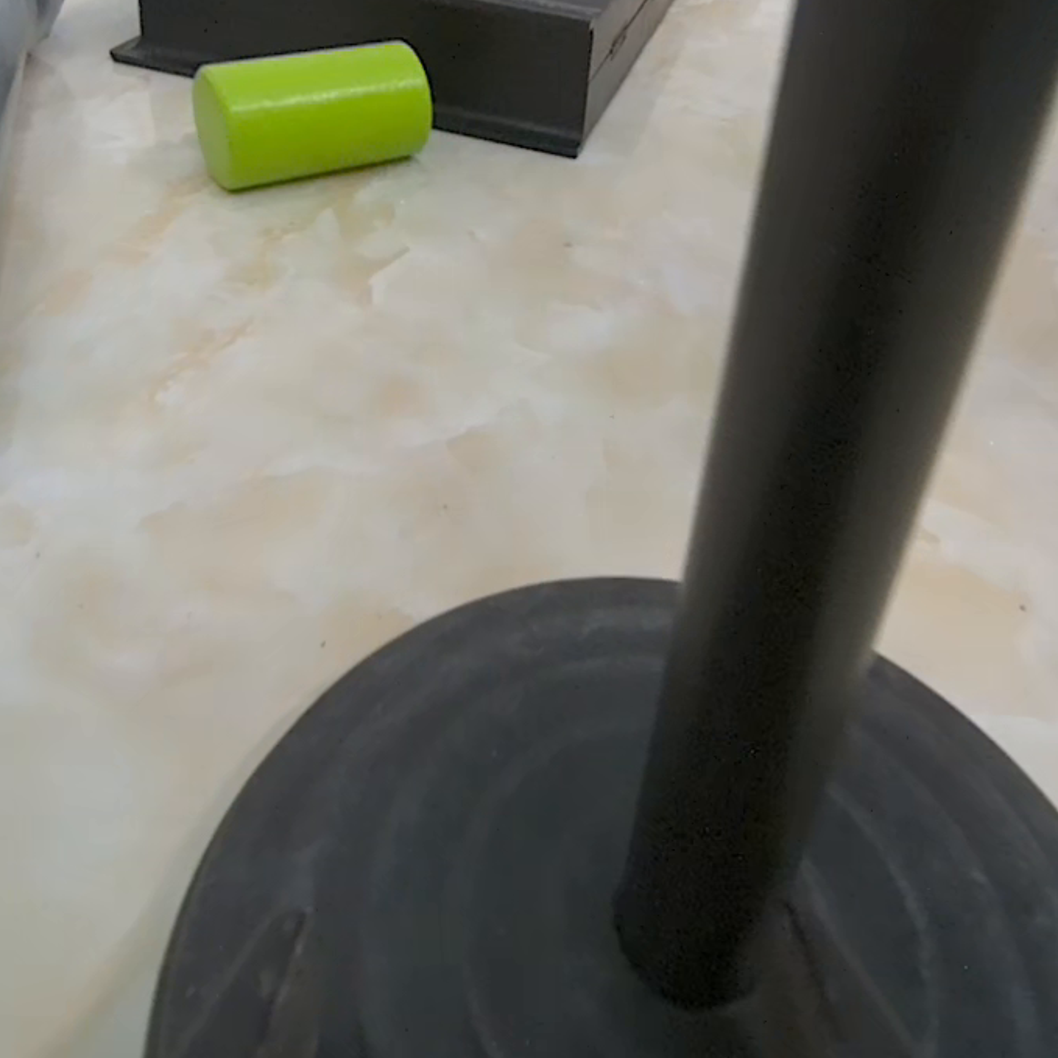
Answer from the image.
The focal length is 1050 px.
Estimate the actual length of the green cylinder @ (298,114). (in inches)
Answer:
About 2.4 in, I think.
